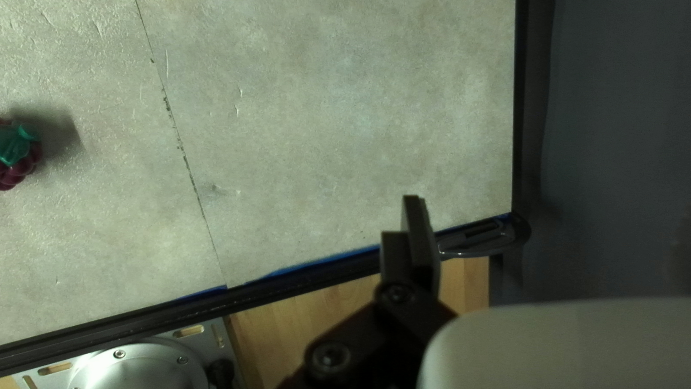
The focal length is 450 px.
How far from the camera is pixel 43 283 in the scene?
0.39 metres

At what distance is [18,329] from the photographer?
40.1 centimetres

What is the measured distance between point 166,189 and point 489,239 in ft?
1.02

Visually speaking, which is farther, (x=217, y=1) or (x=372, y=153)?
(x=372, y=153)

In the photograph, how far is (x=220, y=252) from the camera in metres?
0.42

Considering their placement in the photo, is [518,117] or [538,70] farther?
[538,70]

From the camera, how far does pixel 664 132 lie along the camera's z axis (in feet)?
1.17

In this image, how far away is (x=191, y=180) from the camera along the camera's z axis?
38.6 centimetres

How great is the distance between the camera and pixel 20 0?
312 millimetres

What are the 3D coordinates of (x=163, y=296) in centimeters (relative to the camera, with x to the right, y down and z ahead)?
(-16.9, 9.5, 42.3)

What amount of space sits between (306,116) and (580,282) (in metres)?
0.36

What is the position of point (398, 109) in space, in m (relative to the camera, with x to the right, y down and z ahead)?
(0.049, -0.077, 0.407)

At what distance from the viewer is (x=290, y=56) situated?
366 mm

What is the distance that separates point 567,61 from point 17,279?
0.54 meters

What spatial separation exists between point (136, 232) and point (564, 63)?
0.44 meters

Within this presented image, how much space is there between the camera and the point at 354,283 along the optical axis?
474mm

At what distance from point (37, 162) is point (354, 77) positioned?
247 mm

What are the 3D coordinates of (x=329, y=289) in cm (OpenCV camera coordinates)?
(-1.7, 9.9, 46.8)

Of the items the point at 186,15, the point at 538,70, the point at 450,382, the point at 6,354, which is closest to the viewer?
the point at 450,382

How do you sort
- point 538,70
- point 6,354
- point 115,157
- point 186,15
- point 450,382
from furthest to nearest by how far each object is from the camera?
point 538,70, point 6,354, point 115,157, point 186,15, point 450,382

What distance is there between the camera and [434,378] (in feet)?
0.23

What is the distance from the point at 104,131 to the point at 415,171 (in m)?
0.27

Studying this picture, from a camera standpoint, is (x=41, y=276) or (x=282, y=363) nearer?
(x=41, y=276)
